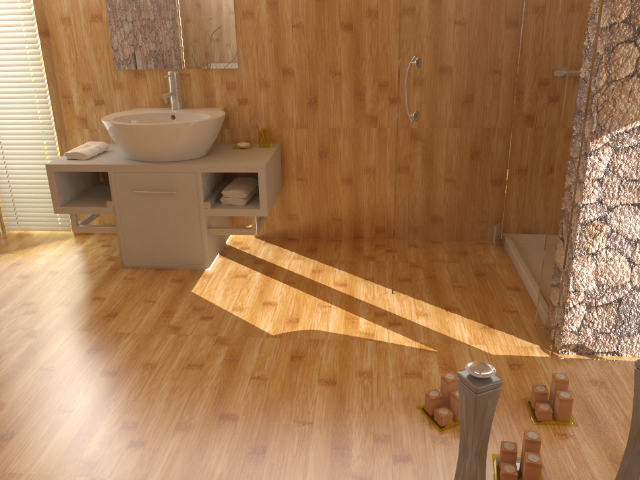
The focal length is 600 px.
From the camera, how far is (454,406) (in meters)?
1.97

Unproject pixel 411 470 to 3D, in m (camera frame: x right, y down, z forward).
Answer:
(0.27, 0.68, 1.77)

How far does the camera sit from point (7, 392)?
216cm

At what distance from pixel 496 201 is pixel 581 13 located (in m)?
1.38

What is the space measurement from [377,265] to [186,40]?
159 centimetres

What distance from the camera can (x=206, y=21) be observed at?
3178 mm

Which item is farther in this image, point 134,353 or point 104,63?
point 104,63

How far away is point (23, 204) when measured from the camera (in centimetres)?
368

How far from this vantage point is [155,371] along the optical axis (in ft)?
7.45

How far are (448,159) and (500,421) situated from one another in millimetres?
1315

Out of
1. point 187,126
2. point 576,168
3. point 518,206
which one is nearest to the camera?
point 576,168

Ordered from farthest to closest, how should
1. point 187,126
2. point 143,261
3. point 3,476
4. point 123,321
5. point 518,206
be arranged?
point 518,206 > point 143,261 > point 187,126 > point 123,321 > point 3,476

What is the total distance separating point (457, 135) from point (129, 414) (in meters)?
1.89

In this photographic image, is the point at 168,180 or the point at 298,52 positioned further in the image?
the point at 298,52

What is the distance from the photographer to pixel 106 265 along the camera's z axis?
3.23 meters

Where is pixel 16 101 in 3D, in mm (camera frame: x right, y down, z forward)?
(-1758, -802, 3439)

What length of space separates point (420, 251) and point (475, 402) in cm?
152

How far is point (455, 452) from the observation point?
72.3 inches

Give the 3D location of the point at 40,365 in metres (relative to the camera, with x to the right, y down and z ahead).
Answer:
(-1.09, 0.49, 2.33)

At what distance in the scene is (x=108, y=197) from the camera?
325cm

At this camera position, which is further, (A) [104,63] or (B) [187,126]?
(A) [104,63]

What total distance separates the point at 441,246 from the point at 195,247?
1264 mm

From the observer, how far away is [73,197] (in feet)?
10.7
